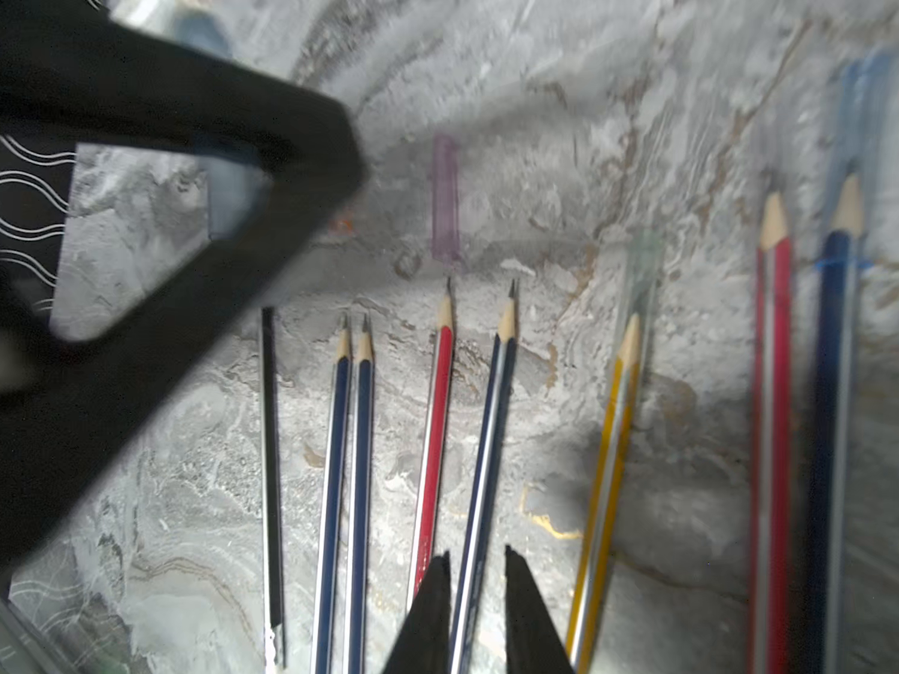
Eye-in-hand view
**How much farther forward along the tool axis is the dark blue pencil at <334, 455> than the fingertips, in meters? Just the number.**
0.072

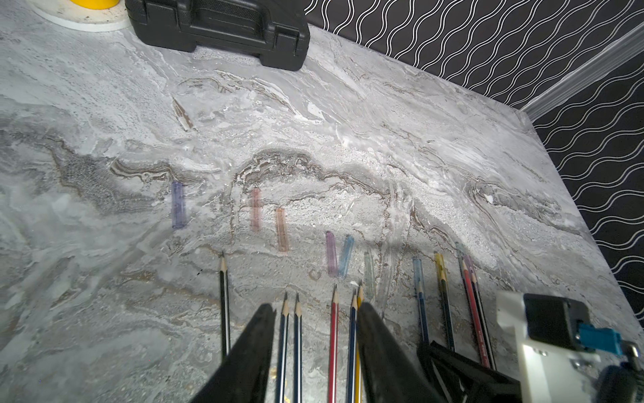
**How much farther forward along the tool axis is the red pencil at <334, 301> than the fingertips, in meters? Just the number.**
0.100

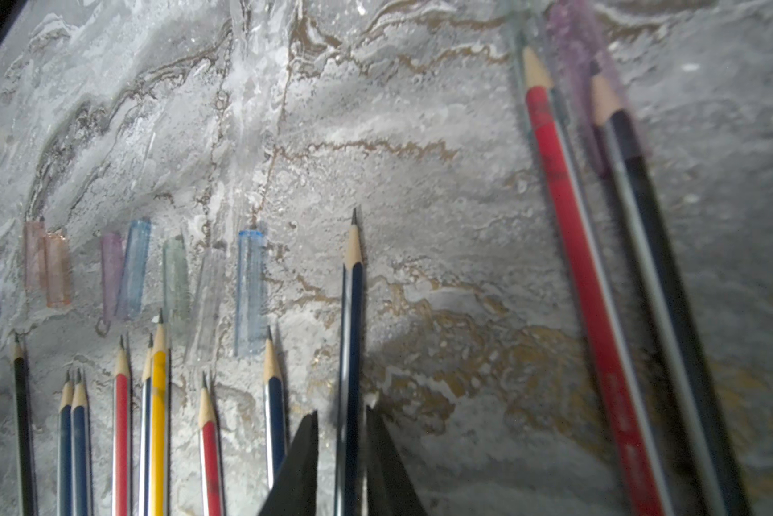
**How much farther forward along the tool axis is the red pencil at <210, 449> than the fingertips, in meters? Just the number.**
0.016

